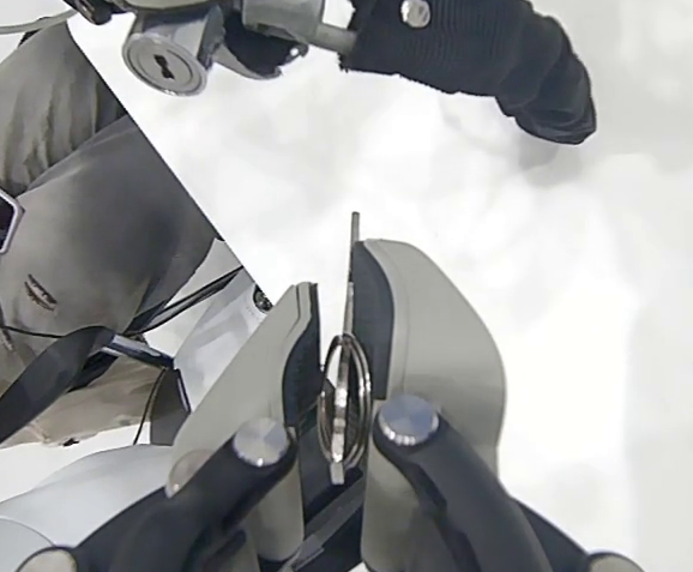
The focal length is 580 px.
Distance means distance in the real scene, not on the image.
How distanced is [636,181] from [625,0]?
0.103 metres

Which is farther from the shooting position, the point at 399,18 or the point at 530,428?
the point at 530,428

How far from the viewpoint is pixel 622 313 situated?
342 millimetres

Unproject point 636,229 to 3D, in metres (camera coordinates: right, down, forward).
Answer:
(0.168, -0.033, 0.332)

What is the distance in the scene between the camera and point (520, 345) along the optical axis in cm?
37.8

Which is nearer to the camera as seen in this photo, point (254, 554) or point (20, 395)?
point (254, 554)

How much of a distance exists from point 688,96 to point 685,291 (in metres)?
0.110

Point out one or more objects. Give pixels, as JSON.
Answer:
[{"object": "key ring", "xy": [337, 392]}]

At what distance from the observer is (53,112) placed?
71.7 centimetres

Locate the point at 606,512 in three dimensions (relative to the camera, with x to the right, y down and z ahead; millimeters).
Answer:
(166, 147, 364)

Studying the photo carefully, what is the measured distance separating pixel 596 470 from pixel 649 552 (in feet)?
0.196

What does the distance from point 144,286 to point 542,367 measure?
0.539 m

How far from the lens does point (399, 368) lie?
9.7 centimetres

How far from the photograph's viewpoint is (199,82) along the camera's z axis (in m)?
0.124

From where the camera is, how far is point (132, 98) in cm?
53.3

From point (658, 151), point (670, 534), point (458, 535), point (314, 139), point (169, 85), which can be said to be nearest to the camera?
point (458, 535)

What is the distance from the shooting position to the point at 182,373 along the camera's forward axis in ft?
3.141

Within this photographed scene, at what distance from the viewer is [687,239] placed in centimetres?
31.8
